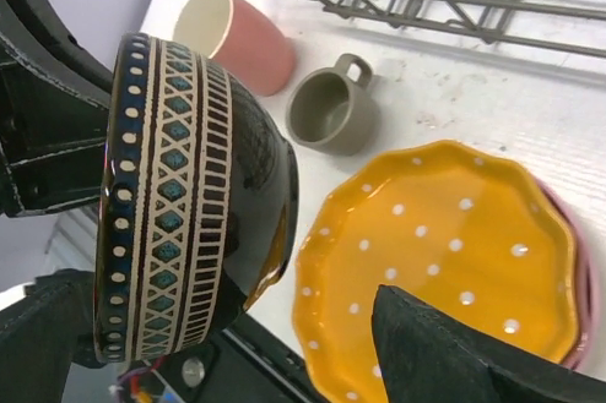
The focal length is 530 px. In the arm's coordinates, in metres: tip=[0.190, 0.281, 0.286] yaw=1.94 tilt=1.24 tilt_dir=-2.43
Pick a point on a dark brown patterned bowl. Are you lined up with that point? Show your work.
Dark brown patterned bowl: pixel (191, 196)
Spot straight below the gripper: (224, 290)
Gap right in the image ≈ 0.003 m
Gap up in the image ≈ 0.024 m
Image right, in the arm's axes = (cos(yaw), sin(yaw)) = (cos(1.94), sin(1.94)) = (-0.361, 0.933)
Image up, in the arm's axes = (-sin(yaw), cos(yaw)) = (-0.933, -0.361)
Move = gap right × image right + gap up × image up = 0.003 × (-0.361, 0.933) + 0.024 × (-0.933, -0.361) = (-0.023, -0.006) m
Target = tip + move = (0.190, 0.281) + (-0.023, -0.006) = (0.167, 0.275) m
Distance to move = √((-0.023)² + (-0.006)²) = 0.024 m
Lined up (within 0.02 m)? 0.024 ≥ 0.02, so no
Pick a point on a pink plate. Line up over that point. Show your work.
Pink plate: pixel (582, 288)
Spot straight below the gripper: (224, 290)
Gap right in the image ≈ 0.044 m
Gap up in the image ≈ 0.014 m
Image right, in the arm's axes = (cos(yaw), sin(yaw)) = (cos(1.94), sin(1.94)) = (-0.361, 0.933)
Image up, in the arm's axes = (-sin(yaw), cos(yaw)) = (-0.933, -0.361)
Move = gap right × image right + gap up × image up = 0.044 × (-0.361, 0.933) + 0.014 × (-0.933, -0.361) = (-0.029, 0.036) m
Target = tip + move = (0.190, 0.281) + (-0.029, 0.036) = (0.161, 0.317) m
Distance to move = √((-0.029)² + 0.036²) = 0.046 m
Lined up to begin with (within 0.02 m)? 0.046 ≥ 0.02, so no
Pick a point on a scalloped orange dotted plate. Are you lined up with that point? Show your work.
Scalloped orange dotted plate: pixel (443, 263)
Spot straight below the gripper: (224, 290)
Gap right in the image ≈ -0.034 m (measured in the arm's xy plane; from this camera angle, the point appears right of the landing spot)
Gap up in the image ≈ 0.037 m
Image right, in the arm's axes = (cos(yaw), sin(yaw)) = (cos(1.94), sin(1.94)) = (-0.361, 0.933)
Image up, in the arm's axes = (-sin(yaw), cos(yaw)) = (-0.933, -0.361)
Move = gap right × image right + gap up × image up = -0.034 × (-0.361, 0.933) + 0.037 × (-0.933, -0.361) = (-0.022, -0.045) m
Target = tip + move = (0.190, 0.281) + (-0.022, -0.045) = (0.168, 0.236) m
Distance to move = √((-0.022)² + (-0.045)²) = 0.050 m
Lined up (within 0.02 m)? 0.050 ≥ 0.02, so no
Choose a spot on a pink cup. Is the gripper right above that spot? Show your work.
Pink cup: pixel (241, 37)
Spot straight below the gripper: (224, 290)
Gap right in the image ≈ -0.178 m (measured in the arm's xy plane; from this camera angle, the point appears right of the landing spot)
Gap up in the image ≈ 0.248 m
Image right, in the arm's axes = (cos(yaw), sin(yaw)) = (cos(1.94), sin(1.94)) = (-0.361, 0.933)
Image up, in the arm's axes = (-sin(yaw), cos(yaw)) = (-0.933, -0.361)
Move = gap right × image right + gap up × image up = -0.178 × (-0.361, 0.933) + 0.248 × (-0.933, -0.361) = (-0.167, -0.256) m
Target = tip + move = (0.190, 0.281) + (-0.167, -0.256) = (0.023, 0.025) m
Distance to move = √((-0.167)² + (-0.256)²) = 0.306 m
Lined up (within 0.02 m)? 0.306 ≥ 0.02, so no
